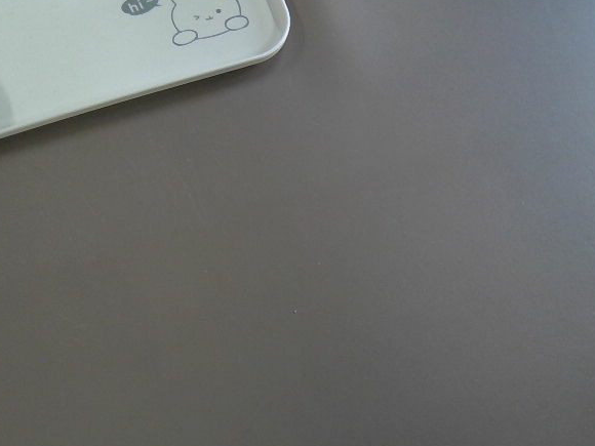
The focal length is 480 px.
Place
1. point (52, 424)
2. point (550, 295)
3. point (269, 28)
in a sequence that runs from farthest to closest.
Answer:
point (269, 28), point (550, 295), point (52, 424)

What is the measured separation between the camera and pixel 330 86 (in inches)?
14.31

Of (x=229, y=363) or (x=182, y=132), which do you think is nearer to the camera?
(x=229, y=363)

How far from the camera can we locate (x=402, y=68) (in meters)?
0.371

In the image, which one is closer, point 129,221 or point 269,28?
point 129,221

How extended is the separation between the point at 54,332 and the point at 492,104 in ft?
1.160

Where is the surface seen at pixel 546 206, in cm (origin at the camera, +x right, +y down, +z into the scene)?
(18.3, -1.2, 35.1)

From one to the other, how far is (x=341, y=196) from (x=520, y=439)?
0.663ft

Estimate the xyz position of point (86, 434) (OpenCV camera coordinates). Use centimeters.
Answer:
(-13.2, 13.3, 29.6)

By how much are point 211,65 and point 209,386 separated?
9.06 inches

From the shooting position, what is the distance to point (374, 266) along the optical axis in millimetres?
333

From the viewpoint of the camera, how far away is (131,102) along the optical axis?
13.82 inches

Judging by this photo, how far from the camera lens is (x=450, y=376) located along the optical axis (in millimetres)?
318

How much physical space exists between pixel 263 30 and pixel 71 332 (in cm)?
25.9

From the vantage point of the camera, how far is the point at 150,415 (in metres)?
0.301

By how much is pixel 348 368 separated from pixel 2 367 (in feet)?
0.731

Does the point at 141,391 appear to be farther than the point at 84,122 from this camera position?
No

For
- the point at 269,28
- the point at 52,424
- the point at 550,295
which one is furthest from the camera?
the point at 269,28

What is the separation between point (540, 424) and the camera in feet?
1.030

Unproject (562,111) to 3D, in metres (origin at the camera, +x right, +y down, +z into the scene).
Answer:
(0.205, -0.087, 0.371)

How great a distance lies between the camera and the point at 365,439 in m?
0.305

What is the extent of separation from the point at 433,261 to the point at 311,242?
87mm

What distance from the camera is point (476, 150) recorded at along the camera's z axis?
1.176ft
